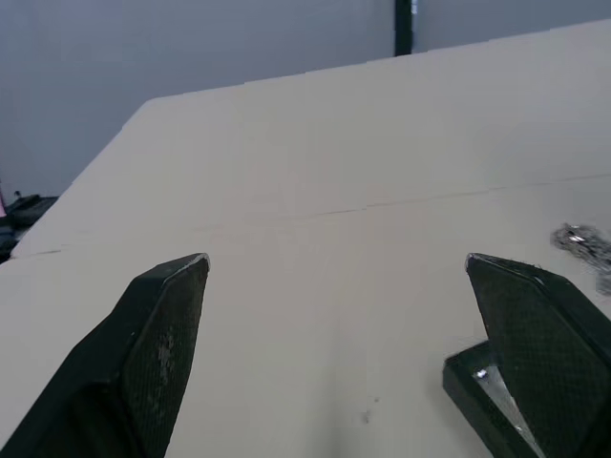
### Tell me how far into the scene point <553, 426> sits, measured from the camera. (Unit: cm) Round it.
7 centimetres

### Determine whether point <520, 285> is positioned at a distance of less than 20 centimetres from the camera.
yes

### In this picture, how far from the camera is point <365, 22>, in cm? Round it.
90 centimetres

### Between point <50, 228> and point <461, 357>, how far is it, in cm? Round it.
41 centimetres

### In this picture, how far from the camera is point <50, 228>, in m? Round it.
0.39 metres

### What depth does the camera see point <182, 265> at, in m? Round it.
0.09 metres

